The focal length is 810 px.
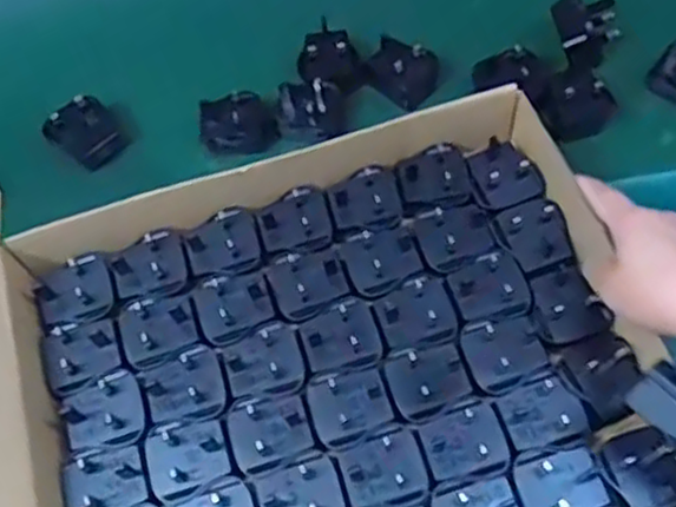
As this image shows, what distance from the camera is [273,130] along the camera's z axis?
0.624m

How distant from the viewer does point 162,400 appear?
503mm

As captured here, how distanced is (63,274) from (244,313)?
0.128 m

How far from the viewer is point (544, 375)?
49.0 cm

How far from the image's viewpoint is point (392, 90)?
0.622 metres

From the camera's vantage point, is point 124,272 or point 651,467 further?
point 124,272

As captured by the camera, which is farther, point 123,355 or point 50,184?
point 50,184

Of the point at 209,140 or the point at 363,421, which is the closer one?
the point at 363,421

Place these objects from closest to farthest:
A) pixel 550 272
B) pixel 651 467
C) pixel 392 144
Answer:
1. pixel 651 467
2. pixel 550 272
3. pixel 392 144

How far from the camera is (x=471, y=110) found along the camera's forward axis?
56.1 cm

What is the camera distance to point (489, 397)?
0.489m

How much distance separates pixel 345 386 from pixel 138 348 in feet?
0.441

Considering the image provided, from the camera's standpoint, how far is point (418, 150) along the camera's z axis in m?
0.582

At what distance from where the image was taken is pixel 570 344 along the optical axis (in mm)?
496

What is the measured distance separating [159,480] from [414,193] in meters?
0.246

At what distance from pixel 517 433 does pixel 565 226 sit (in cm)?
14.2

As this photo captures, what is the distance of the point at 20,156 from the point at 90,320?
170 mm

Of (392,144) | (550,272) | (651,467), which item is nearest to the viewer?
(651,467)

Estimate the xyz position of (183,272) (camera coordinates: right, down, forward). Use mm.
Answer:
(-103, 13, 542)

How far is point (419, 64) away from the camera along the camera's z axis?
2.014 feet

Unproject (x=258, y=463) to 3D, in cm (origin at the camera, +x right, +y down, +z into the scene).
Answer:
(-4.7, 12.4, 48.2)

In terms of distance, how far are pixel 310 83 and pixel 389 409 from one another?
25.7 centimetres

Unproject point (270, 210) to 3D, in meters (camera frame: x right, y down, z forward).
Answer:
(-0.045, -0.029, 0.543)
